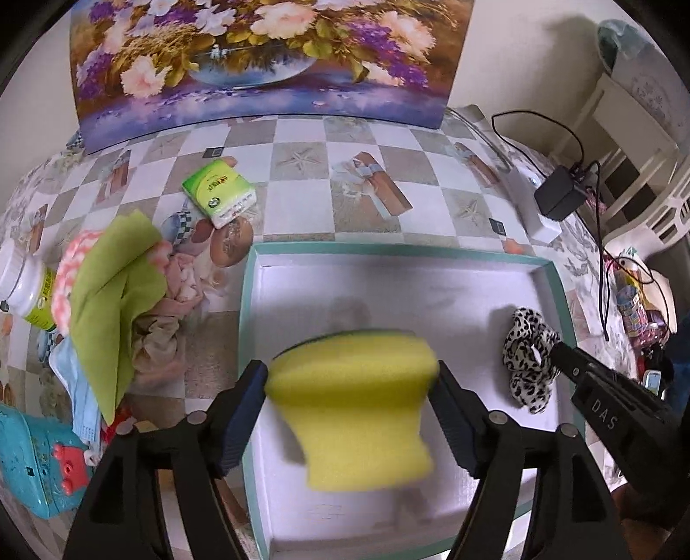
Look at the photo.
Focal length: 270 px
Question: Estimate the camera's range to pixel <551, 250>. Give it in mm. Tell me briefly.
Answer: Somewhere near 281 mm.

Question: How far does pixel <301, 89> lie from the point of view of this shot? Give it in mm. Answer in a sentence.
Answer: That's 287 mm.

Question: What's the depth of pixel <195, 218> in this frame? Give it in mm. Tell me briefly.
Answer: Looks like 221 mm.

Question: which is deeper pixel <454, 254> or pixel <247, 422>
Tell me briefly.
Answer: Pixel <454, 254>.

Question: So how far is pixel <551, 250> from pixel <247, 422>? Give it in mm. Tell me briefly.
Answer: About 384 mm.

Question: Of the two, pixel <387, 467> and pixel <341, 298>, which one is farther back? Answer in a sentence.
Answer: Pixel <341, 298> lies farther out.

